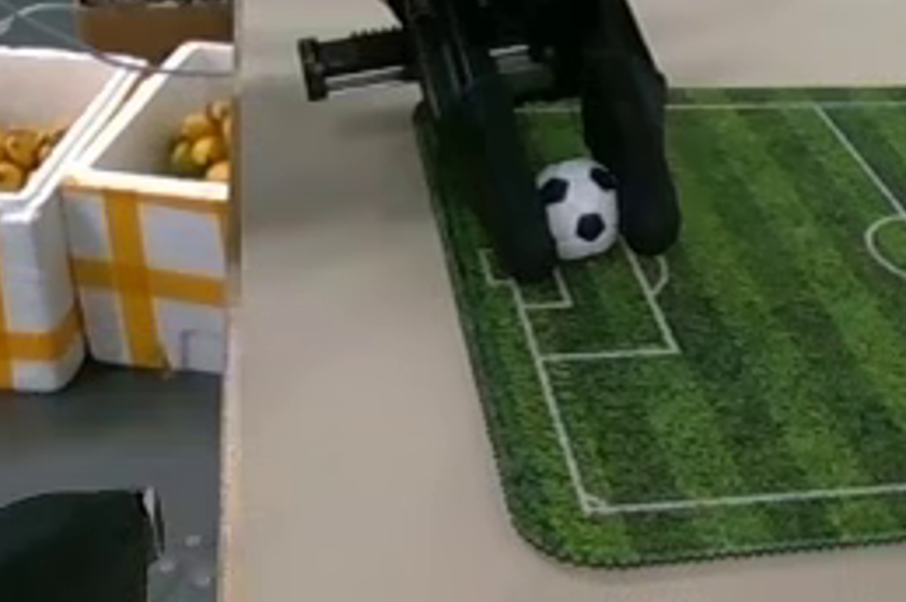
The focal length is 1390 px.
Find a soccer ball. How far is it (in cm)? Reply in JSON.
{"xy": [578, 190], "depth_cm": 30.9}
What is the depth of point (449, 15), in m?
0.324
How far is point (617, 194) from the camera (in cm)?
31.5
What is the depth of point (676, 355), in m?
0.287
